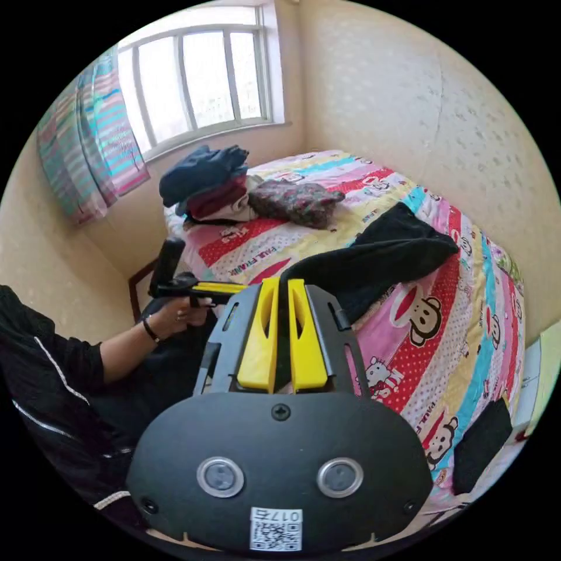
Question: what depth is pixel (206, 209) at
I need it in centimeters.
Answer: 63.8 centimeters.

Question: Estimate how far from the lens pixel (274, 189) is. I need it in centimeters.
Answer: 70.5 centimeters.

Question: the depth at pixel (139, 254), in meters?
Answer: 1.387 meters.

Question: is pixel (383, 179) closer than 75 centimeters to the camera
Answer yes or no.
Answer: No.

